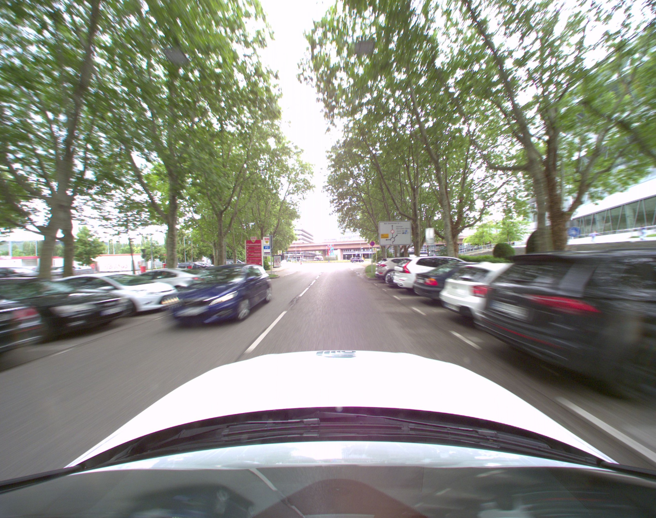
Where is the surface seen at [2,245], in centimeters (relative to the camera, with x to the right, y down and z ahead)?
(-3925, -144, 2920)

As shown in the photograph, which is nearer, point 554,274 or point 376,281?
point 554,274

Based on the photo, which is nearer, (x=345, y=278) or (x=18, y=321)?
(x=18, y=321)

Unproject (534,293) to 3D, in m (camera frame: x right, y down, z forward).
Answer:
(2.52, 0.44, 3.06)

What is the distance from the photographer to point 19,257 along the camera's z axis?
40.7 m

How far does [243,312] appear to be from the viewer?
6746mm

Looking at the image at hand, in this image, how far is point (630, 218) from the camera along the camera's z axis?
226 feet

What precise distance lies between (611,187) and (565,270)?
79.7 ft

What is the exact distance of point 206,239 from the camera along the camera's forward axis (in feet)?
148

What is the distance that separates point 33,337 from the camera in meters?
4.19

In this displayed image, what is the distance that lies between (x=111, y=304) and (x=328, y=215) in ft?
80.2

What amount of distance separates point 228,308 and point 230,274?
238 cm

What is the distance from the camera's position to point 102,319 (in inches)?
235

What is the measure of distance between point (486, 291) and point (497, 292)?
301 mm

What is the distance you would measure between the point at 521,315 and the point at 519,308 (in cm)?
11

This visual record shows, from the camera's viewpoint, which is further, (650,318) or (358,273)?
(358,273)

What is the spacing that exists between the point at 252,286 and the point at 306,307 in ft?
5.77

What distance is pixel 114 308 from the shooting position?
613cm

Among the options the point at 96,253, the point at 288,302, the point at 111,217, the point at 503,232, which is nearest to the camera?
the point at 288,302

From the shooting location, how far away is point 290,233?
208ft

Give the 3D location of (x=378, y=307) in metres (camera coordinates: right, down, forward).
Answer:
(1.41, 1.54, 7.60)

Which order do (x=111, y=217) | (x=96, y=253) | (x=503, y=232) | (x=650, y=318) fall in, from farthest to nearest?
1. (x=503, y=232)
2. (x=96, y=253)
3. (x=111, y=217)
4. (x=650, y=318)

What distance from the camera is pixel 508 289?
3.42m
